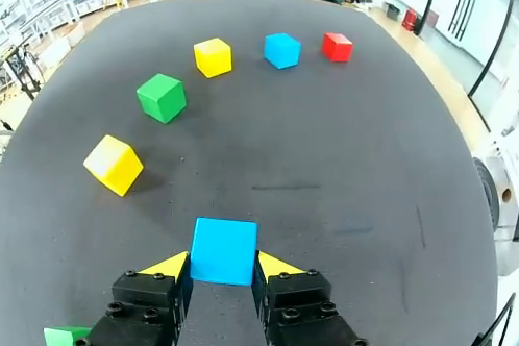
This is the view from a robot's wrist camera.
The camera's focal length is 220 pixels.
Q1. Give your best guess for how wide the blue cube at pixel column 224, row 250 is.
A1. 30 millimetres, roughly.

